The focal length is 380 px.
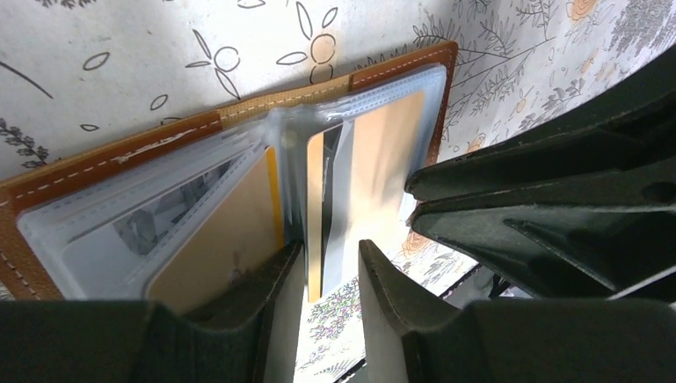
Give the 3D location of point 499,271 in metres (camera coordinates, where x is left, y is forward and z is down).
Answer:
(-0.067, 0.155, 0.033)

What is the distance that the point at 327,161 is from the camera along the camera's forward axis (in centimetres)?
12.2

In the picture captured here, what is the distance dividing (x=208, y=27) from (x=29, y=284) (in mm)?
75

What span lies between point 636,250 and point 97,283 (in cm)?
16.9

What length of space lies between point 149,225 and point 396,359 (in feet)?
0.223

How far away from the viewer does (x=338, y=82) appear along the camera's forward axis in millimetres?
121

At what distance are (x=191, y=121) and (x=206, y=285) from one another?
4.8cm

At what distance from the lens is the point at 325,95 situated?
0.395 ft

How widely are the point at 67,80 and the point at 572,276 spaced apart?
0.177m

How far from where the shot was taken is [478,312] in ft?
0.117

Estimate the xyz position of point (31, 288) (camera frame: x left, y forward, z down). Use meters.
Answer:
(0.074, 0.090, 0.023)

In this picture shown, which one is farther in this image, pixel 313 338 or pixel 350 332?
pixel 350 332

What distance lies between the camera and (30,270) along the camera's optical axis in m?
0.087

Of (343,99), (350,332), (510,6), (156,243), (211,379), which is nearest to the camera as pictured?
(211,379)

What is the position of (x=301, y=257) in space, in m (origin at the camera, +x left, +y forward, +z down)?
(0.013, 0.133, 0.023)

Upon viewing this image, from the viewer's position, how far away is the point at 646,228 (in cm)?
13.0

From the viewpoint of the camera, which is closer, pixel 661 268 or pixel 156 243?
pixel 156 243

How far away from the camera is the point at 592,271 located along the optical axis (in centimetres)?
13.8

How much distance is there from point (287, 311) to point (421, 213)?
6.9 cm

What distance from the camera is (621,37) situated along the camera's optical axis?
0.976 feet

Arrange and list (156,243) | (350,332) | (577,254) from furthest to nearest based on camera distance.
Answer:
(350,332) → (577,254) → (156,243)

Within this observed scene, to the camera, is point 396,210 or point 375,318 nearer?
point 375,318

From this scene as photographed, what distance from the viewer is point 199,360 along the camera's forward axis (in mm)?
44
